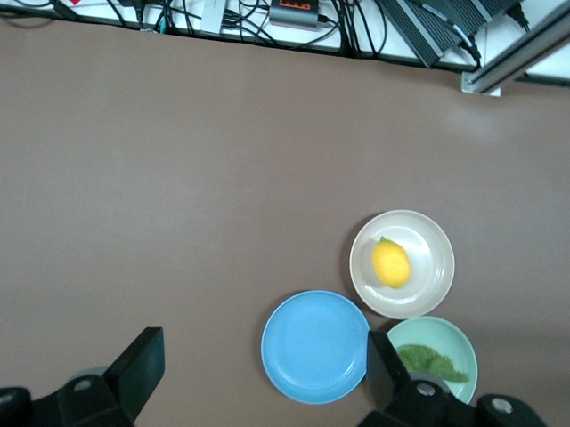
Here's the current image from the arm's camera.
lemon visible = True
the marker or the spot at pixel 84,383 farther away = Not found
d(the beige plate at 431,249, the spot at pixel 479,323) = 17.4 cm
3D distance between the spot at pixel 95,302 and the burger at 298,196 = Burger not found
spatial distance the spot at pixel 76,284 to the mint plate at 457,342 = 70.0 cm
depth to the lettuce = 63.2 cm
